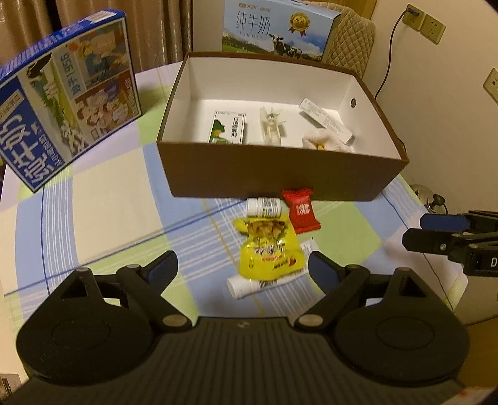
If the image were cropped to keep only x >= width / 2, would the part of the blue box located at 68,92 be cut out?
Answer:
yes
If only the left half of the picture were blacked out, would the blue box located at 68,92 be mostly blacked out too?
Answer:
yes
